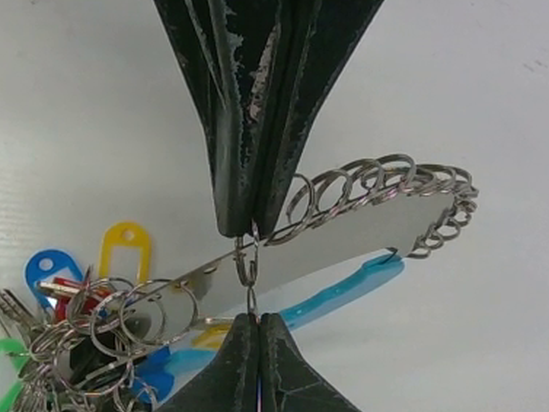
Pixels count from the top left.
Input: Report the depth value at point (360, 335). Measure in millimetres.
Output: 309
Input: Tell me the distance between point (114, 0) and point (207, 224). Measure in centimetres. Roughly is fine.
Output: 13
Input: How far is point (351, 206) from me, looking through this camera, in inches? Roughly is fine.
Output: 6
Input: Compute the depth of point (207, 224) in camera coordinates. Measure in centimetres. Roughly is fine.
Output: 29
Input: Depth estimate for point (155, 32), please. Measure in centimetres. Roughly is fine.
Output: 31
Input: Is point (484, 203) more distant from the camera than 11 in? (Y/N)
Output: Y
